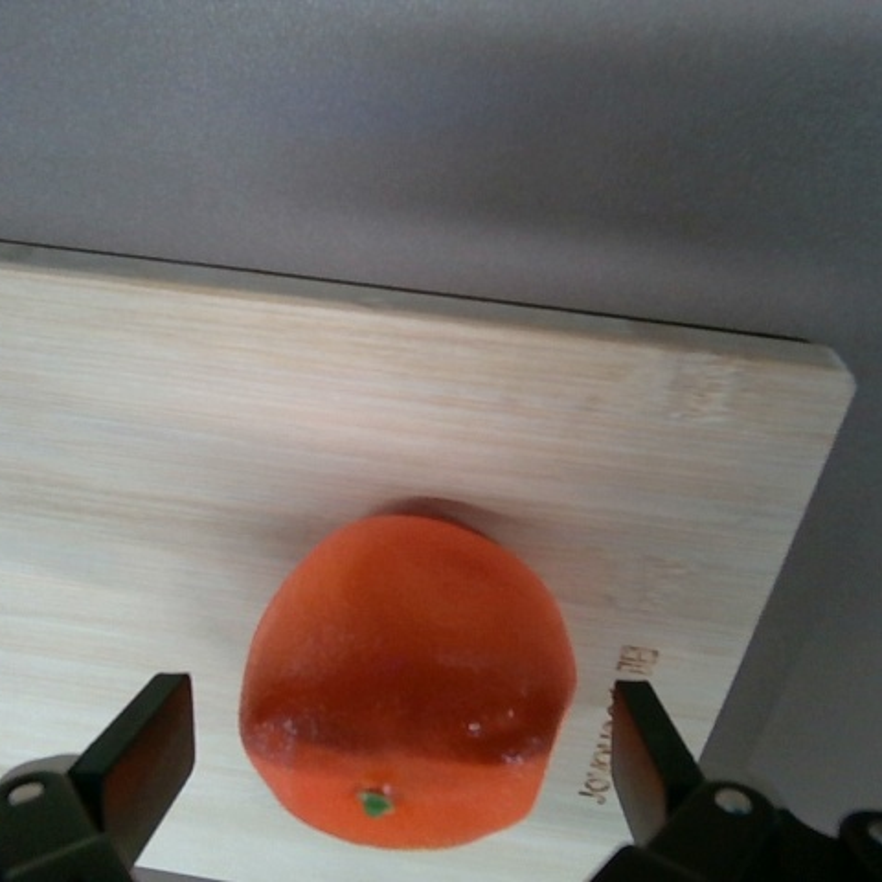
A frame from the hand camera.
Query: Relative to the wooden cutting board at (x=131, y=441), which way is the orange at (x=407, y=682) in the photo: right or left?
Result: right
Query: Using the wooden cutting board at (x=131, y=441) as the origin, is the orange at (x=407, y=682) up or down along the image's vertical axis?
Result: down
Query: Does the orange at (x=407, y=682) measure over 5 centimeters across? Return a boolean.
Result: true
